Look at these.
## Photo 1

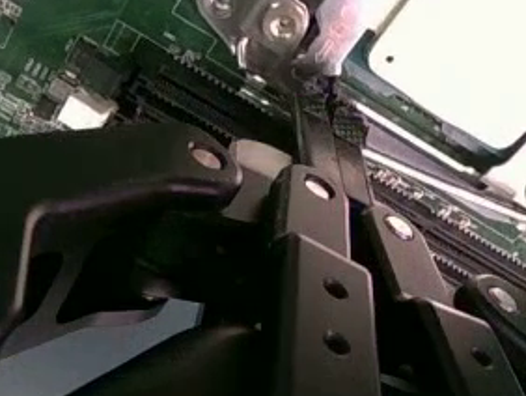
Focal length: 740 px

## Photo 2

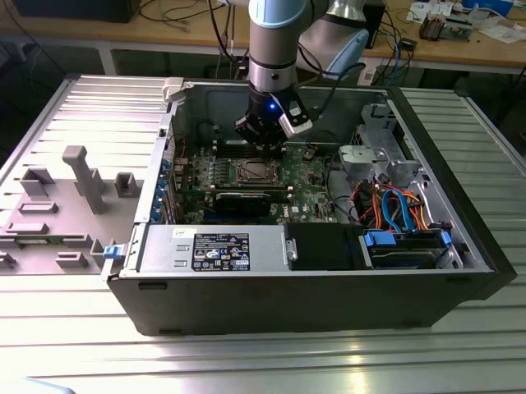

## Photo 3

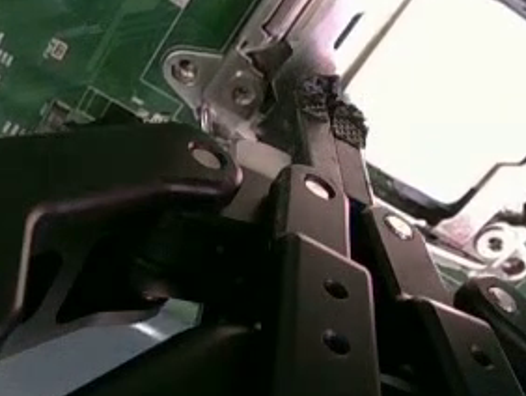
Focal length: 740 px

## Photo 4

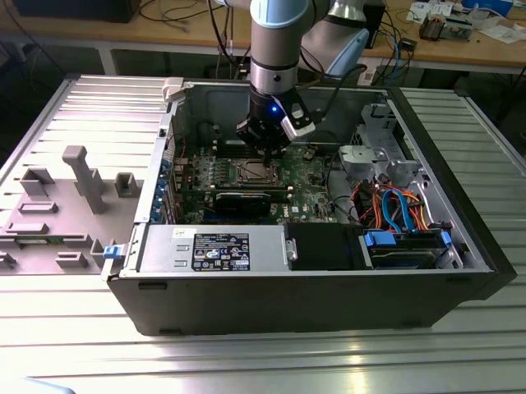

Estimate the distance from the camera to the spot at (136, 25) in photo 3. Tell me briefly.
About 15.4 cm.

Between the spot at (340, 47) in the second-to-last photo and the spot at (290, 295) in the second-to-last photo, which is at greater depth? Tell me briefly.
The spot at (340, 47) in the second-to-last photo, I'd say.

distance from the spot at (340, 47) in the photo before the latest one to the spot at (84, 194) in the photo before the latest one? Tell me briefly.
Roughly 7.5 cm.

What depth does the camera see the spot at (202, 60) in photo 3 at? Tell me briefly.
Around 15.7 cm.

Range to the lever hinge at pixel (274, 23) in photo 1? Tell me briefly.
I'd say 14.4 cm.

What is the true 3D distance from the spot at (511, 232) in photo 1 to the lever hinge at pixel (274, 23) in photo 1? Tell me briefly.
Roughly 7.8 cm in a straight line.

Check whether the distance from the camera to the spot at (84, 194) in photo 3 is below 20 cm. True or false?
True

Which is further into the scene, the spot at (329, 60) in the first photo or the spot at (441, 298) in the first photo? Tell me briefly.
The spot at (329, 60) in the first photo is further.

